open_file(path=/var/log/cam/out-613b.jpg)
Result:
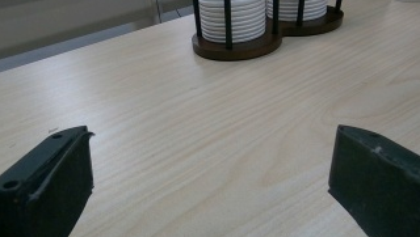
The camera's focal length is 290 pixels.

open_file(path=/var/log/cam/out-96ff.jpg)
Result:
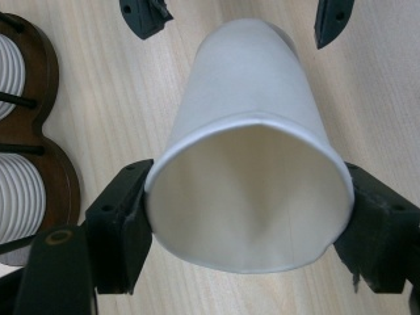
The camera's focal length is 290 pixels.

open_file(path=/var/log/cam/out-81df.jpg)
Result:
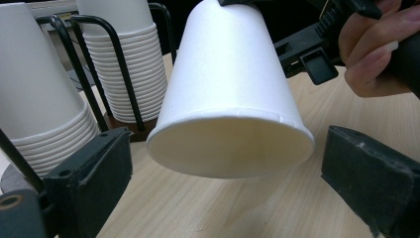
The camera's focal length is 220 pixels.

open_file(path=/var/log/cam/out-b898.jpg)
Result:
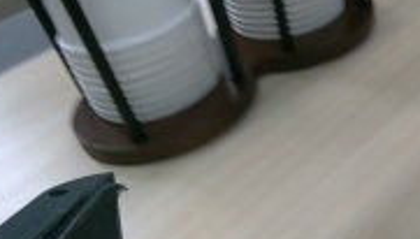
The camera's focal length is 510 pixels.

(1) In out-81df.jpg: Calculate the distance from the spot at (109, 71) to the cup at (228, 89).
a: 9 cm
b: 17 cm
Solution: b
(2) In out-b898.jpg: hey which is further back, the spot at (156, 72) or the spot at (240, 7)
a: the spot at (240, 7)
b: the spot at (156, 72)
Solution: a
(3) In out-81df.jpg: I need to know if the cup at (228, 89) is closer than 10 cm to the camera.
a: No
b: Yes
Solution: b
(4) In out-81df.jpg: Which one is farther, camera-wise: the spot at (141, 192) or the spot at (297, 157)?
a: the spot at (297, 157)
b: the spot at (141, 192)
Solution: b
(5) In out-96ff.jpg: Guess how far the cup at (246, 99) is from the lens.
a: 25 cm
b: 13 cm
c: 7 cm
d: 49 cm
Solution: c
